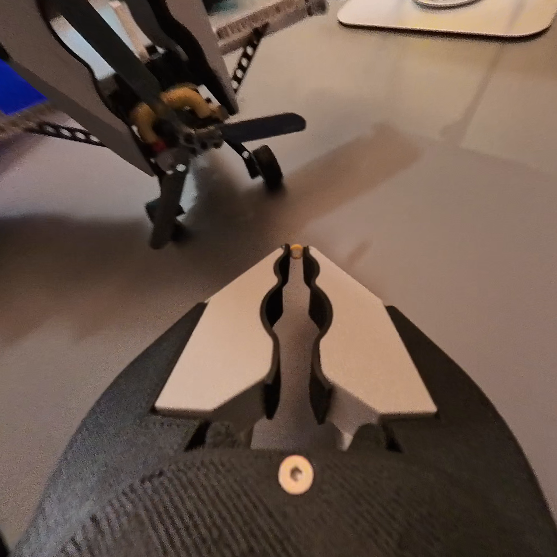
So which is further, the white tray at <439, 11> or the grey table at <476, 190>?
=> The white tray.
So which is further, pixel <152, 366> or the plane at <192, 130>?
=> The plane at <192, 130>.
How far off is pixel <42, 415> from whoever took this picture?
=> 194 millimeters.
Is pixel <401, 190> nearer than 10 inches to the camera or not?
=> Yes.
